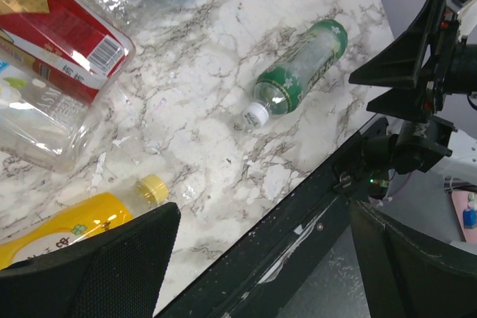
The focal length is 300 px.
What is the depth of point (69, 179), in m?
0.280
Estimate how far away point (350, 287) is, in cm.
52.3
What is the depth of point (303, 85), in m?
0.393
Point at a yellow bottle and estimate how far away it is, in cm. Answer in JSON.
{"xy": [109, 210], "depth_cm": 25.7}
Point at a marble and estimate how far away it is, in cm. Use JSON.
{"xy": [170, 135], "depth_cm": 34.3}
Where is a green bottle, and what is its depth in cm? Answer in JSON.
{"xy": [285, 83], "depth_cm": 37.4}
